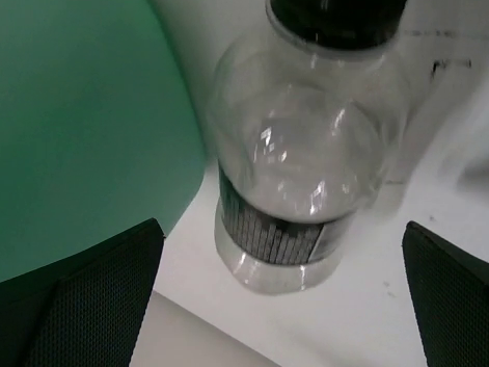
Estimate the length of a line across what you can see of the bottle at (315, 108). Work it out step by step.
Physical size ~ 5.8 cm
Edges: (210, 103), (406, 113)
Size in the image = sqrt((406 - 210)**2 + (113 - 103)**2) = 196 px
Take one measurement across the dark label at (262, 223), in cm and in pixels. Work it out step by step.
Physical size ~ 4.3 cm
Edges: (222, 209), (334, 249)
Size in the image = sqrt((334 - 222)**2 + (249 - 209)**2) = 119 px
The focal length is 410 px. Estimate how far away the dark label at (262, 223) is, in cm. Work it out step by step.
Distance from the camera = focal length * physical size / size in the image = 410 * 4.3 / 119 = 14.8 cm
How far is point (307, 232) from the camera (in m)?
0.130
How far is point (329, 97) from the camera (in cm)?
9.5
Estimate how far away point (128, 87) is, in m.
0.160
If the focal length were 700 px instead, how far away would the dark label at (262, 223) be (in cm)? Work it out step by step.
Distance from the camera = focal length * physical size / size in the image = 700 * 4.3 / 119 = 25.3 cm
